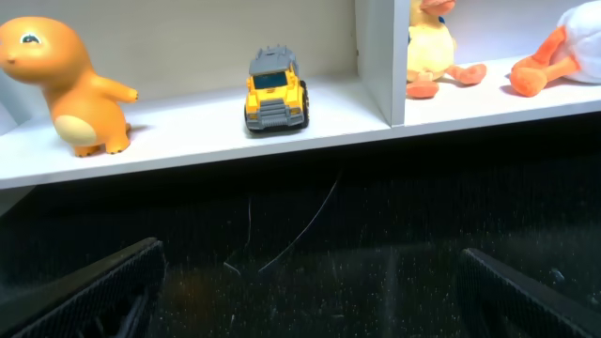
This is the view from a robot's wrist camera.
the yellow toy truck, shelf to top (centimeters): 6.9
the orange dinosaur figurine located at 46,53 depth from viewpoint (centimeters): 26.5
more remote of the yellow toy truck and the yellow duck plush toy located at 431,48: yellow duck plush toy
